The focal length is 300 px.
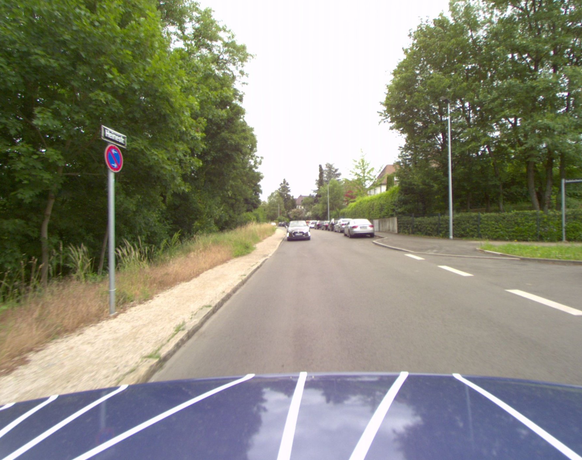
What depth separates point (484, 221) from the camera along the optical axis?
1546 cm

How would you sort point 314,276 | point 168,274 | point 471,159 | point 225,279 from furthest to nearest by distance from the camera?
point 471,159
point 314,276
point 225,279
point 168,274

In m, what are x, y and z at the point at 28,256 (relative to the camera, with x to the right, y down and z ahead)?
(-7.47, 0.75, 8.90)

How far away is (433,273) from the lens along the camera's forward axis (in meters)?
8.38

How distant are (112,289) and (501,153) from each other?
2452 centimetres

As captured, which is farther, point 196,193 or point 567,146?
point 196,193

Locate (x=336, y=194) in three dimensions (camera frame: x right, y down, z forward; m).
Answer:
(8.76, -6.91, 56.84)

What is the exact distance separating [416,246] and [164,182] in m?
11.7

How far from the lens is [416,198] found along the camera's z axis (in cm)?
2331

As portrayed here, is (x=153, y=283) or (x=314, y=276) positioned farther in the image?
(x=314, y=276)

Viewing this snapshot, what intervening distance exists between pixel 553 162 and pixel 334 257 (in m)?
16.0

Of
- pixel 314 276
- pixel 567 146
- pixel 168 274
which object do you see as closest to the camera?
pixel 168 274

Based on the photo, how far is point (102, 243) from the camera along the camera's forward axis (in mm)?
12238

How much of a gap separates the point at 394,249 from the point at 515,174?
13147 mm

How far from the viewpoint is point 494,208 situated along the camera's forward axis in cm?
2116

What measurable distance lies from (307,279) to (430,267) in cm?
404

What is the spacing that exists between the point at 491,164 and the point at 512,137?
4123mm

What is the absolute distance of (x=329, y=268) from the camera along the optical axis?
32.7ft

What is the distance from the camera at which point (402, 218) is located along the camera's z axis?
22.2 meters

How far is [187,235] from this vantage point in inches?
867

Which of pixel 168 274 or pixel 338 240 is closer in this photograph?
pixel 168 274

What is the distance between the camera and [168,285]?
7.23m

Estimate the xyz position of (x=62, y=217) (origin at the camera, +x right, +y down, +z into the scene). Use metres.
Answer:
(-7.40, -0.40, 10.07)
